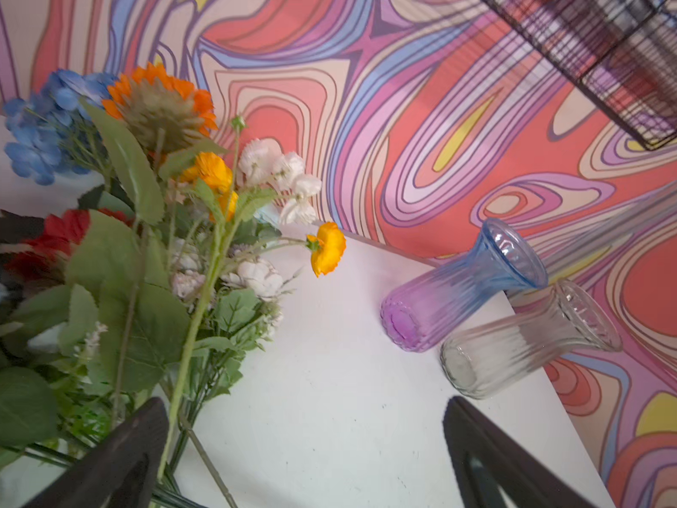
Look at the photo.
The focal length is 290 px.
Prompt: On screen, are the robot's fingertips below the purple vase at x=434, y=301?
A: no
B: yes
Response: B: yes

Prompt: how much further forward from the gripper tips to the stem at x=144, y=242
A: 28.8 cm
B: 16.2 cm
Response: B: 16.2 cm

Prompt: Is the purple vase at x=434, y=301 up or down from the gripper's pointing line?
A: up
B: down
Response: B: down

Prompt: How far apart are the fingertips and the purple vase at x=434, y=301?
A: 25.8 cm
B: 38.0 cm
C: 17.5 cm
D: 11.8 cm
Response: B: 38.0 cm

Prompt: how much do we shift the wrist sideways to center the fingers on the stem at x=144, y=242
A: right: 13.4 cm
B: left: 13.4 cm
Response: B: left: 13.4 cm

